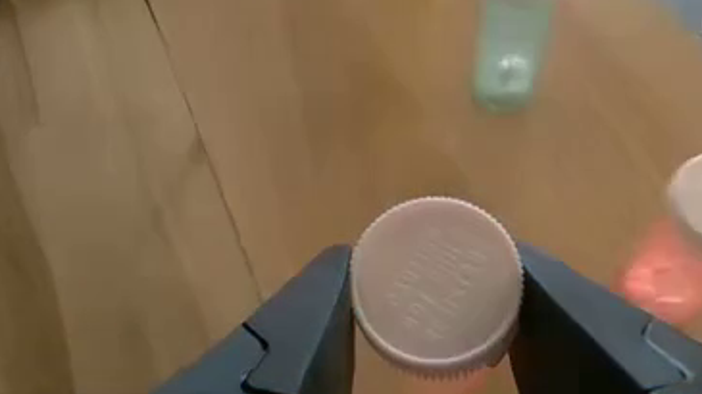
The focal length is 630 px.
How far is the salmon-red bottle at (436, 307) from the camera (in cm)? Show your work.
Real span ≈ 2.7 cm
Edge pixels: (436, 197), (436, 377)
Span in pixels = 377 − 197 = 180 px
Distance from the camera = focal length × real span / span in pixels = 630 × 2.7 / 180 = 9.4 cm
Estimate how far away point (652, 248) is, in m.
0.170
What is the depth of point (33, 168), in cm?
41.4
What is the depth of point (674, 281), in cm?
16.6
